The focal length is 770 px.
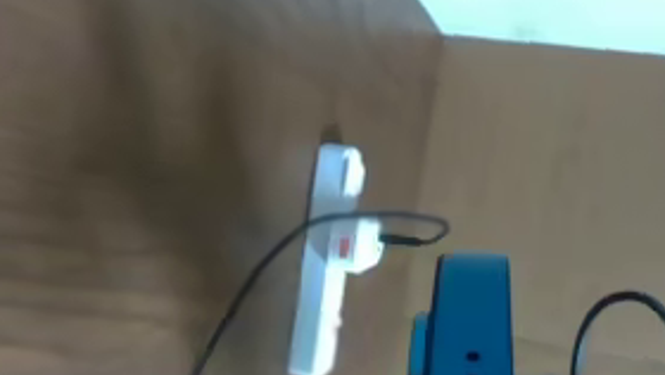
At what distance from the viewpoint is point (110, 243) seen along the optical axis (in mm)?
417

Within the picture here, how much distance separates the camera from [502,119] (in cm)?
105.6

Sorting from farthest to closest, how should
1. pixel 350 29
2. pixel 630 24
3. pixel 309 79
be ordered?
pixel 630 24
pixel 350 29
pixel 309 79

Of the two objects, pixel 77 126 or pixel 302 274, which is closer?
pixel 77 126

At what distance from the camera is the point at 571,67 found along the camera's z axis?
1.026 metres

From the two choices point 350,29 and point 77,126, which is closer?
point 77,126

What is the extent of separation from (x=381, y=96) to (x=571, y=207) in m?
0.335

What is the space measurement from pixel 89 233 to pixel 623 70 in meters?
0.807

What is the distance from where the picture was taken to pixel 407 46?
922mm

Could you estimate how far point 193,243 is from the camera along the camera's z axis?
501mm

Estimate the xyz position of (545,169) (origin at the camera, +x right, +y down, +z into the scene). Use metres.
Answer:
(0.292, -0.025, 1.028)

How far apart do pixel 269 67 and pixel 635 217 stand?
24.25 inches

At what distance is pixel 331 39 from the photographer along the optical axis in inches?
26.94

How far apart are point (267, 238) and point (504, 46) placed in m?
0.588

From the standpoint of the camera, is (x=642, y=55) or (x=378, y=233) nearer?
(x=378, y=233)

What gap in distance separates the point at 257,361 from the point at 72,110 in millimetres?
308

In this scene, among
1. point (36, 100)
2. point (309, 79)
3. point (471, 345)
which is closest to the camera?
point (471, 345)

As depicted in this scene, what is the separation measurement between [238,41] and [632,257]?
0.671 m

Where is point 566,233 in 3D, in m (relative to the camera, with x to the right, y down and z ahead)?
(0.318, 0.062, 1.011)

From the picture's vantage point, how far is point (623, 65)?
0.999m

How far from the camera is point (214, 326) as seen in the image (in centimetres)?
54.2

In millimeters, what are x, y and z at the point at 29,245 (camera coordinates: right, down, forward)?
(-129, 26, 360)

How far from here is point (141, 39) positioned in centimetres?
41.8
